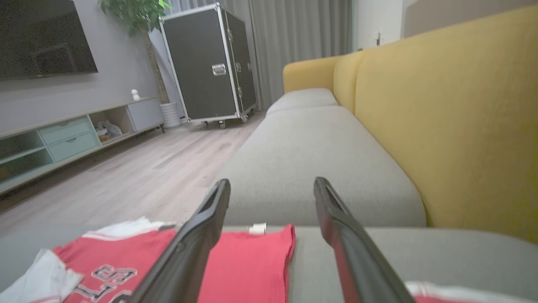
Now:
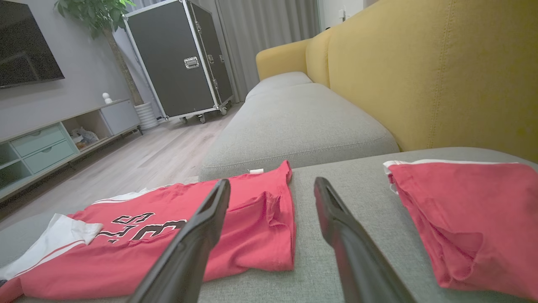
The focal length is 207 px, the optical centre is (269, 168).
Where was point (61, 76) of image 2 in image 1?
[95, 70]
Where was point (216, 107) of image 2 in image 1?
[237, 114]
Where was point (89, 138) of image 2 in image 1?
[113, 131]
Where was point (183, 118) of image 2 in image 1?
[204, 122]
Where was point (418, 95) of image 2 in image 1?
[456, 159]
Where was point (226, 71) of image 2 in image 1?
[252, 80]
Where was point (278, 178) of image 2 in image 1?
[277, 254]
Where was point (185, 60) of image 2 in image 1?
[213, 67]
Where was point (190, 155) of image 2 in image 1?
[204, 163]
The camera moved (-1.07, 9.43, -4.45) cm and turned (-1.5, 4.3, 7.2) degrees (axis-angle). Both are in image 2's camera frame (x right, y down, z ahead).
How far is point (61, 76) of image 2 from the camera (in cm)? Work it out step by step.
Match in image 1: (95, 70)
Lens distortion: too large to triangulate
Depth by eye: about 207.7 cm
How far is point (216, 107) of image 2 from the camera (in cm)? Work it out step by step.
Match in image 1: (237, 114)
Lens distortion: small
Corrected for the turn = (237, 114) rotated by (1.5, -4.3, -7.2) degrees = (214, 113)
Parallax in y = 113 - 107 = 6 px, too small to triangulate
Depth by eye: about 252.5 cm
